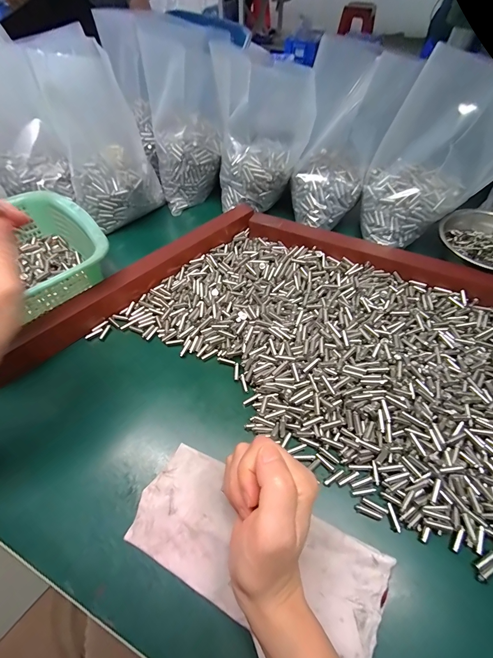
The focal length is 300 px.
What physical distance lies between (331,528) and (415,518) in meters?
0.07

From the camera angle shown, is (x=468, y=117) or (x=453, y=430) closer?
(x=453, y=430)

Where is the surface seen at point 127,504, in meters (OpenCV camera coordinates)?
(-0.104, 0.152, 0.260)

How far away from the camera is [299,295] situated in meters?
0.40

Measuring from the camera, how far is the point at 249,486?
18.2 centimetres

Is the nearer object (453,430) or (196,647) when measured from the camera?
(196,647)

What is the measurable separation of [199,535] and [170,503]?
3.5cm

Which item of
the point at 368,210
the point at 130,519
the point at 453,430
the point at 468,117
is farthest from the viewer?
the point at 368,210

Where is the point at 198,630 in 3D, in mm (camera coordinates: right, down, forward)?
(-34, 213, 212)

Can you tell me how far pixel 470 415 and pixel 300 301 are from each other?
8.43 inches

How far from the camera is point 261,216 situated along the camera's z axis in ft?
1.49

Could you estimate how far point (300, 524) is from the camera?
172mm

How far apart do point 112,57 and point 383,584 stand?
758 mm

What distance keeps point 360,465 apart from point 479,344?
20.7 centimetres

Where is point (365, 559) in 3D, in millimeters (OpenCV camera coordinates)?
(91, 176, 230)

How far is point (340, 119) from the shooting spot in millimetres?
386

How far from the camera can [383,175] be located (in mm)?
417

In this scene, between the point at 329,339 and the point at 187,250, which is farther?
the point at 187,250

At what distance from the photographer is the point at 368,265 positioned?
40.8cm

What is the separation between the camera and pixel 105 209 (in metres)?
0.46

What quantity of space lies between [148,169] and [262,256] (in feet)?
0.78

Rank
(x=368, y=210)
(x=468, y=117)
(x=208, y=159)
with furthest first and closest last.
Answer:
(x=208, y=159), (x=368, y=210), (x=468, y=117)

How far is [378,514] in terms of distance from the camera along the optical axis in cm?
25.1
